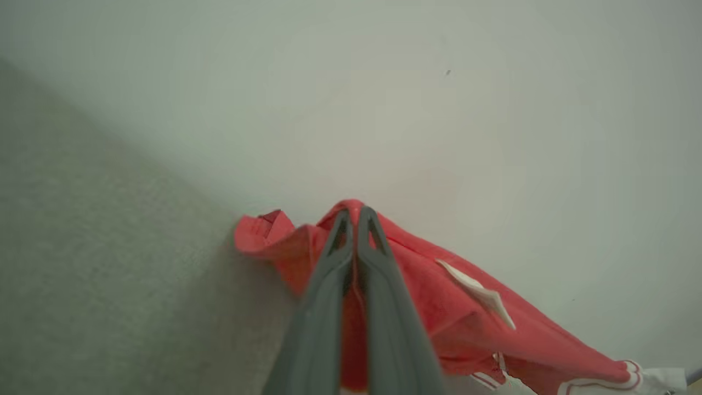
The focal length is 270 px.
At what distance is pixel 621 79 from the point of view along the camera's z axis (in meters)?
0.361

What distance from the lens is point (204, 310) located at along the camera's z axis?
5.69 inches

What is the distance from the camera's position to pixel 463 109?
363 mm

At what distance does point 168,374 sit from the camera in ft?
0.356

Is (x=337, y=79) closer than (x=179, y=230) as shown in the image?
No

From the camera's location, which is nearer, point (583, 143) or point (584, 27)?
point (584, 27)

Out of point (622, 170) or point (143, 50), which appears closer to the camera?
point (143, 50)

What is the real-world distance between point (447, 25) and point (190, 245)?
1.186 feet

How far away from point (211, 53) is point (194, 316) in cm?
30.0

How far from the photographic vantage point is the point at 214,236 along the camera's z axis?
205 mm

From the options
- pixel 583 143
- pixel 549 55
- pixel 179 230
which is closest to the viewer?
pixel 179 230

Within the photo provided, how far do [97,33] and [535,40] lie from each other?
0.526 m

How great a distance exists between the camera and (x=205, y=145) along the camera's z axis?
0.354m

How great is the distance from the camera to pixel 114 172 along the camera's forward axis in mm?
172

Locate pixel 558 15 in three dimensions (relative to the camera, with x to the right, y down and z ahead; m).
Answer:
(0.261, -0.243, 0.314)

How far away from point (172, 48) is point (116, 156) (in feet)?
0.607

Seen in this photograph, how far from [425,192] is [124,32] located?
0.436m

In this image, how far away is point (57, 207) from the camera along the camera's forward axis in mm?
125

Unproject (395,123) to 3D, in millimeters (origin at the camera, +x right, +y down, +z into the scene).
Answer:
(61, -116, 359)

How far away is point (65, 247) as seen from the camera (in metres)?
0.115

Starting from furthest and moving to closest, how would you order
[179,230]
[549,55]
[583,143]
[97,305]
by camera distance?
[583,143], [549,55], [179,230], [97,305]

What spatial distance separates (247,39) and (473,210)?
40.9 centimetres

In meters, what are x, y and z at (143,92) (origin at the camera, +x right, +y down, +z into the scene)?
(-0.254, -0.142, 0.313)
